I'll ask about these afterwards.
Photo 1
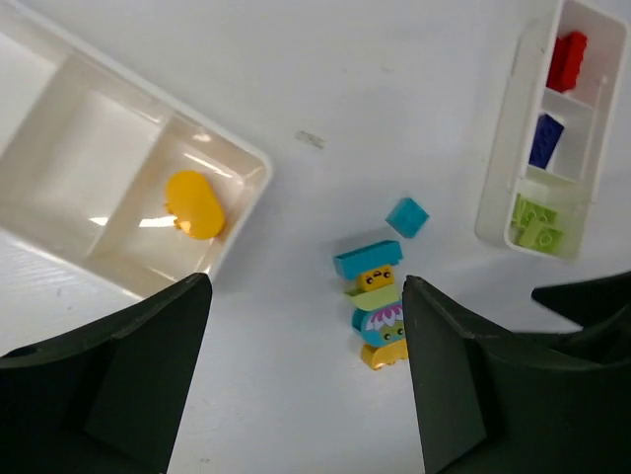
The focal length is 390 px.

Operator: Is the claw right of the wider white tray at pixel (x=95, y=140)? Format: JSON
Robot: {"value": true}
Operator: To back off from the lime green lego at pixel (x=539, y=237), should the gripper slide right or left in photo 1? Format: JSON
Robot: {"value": "left"}
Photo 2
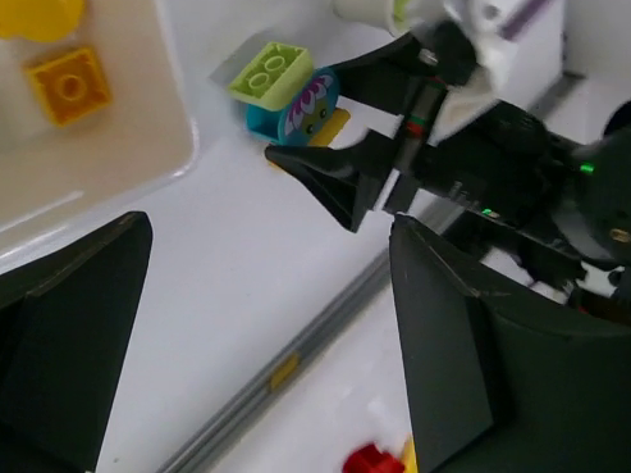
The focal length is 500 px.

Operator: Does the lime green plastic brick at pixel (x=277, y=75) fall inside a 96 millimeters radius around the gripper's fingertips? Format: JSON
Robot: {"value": false}
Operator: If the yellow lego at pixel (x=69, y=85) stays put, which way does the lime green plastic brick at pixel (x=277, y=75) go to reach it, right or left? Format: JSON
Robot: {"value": "left"}
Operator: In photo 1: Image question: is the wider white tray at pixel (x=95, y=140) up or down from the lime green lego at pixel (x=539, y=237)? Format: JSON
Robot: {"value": "up"}
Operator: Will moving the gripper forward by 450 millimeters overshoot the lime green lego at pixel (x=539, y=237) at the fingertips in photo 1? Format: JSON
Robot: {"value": true}
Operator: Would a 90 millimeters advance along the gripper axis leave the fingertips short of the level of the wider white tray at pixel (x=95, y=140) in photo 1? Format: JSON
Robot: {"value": true}
